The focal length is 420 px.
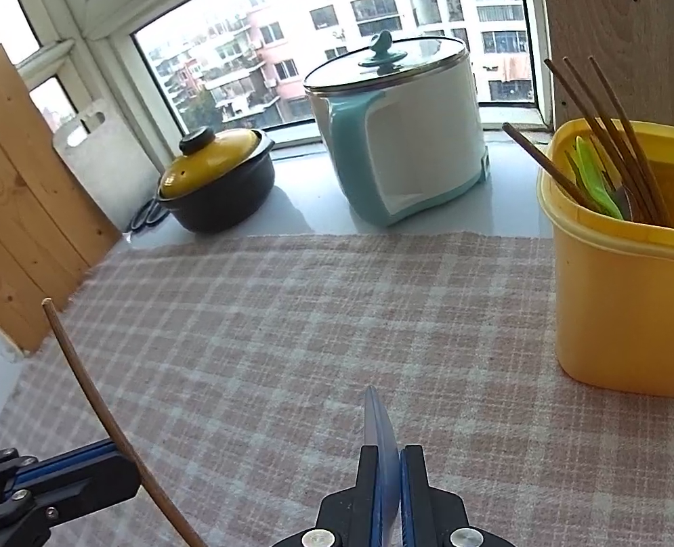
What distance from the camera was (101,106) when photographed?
634mm

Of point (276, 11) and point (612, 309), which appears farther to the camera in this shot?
point (276, 11)

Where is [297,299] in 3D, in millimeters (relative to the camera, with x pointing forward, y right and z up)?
(385, -36, -23)

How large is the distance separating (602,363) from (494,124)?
396 millimetres

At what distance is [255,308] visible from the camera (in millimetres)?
397

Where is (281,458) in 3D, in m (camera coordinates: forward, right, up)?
(0.272, -0.042, -0.128)

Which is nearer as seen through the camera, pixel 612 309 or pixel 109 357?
pixel 612 309

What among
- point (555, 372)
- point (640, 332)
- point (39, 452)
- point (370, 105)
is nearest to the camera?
point (640, 332)

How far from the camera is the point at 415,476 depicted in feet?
0.31

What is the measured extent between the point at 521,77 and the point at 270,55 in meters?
0.38

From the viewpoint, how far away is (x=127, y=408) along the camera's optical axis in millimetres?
365

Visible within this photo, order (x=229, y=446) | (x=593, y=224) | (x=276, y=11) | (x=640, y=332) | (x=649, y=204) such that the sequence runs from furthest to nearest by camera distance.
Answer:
(x=276, y=11)
(x=229, y=446)
(x=649, y=204)
(x=640, y=332)
(x=593, y=224)

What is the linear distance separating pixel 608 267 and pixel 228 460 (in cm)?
28.0

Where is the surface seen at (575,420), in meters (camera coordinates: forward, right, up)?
(0.217, 0.148, -0.088)

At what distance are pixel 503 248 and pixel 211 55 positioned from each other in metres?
0.58

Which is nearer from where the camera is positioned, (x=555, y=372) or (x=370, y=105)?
(x=555, y=372)

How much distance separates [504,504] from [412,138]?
0.998ft

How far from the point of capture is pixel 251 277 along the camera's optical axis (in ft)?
1.42

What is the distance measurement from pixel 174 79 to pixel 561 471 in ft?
2.68

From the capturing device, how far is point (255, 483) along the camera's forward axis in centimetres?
26.4

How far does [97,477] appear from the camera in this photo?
0.392ft

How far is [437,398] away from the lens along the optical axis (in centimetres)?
26.5

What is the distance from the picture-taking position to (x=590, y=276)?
0.17 metres
